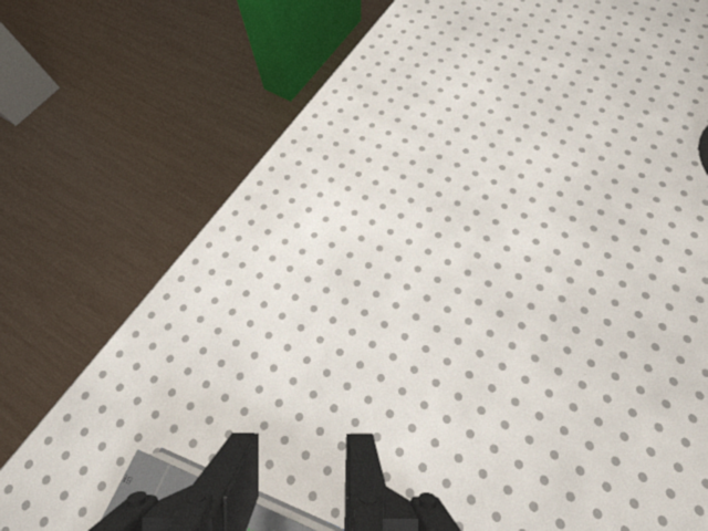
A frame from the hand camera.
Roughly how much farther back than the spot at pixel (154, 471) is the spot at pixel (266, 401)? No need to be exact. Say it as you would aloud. three centimetres
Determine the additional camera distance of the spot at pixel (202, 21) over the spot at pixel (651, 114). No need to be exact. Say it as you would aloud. one hundred two centimetres
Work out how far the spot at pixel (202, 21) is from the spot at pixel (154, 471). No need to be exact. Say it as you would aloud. one hundred forty-nine centimetres
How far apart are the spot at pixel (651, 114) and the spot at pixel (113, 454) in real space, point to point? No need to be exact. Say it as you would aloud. forty-one centimetres
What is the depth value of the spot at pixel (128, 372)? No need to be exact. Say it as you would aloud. twenty-three centimetres
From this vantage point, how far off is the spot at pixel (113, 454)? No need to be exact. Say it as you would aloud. twenty-two centimetres
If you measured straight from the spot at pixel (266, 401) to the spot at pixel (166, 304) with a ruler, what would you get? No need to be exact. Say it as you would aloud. nine centimetres
